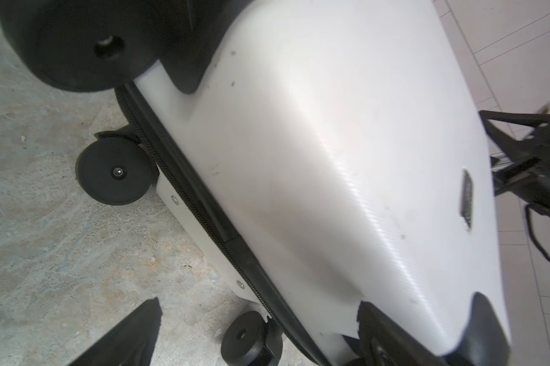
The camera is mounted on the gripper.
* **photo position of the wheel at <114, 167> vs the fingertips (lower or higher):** higher
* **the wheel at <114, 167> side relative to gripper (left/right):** left
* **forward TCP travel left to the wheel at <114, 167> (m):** 0.117
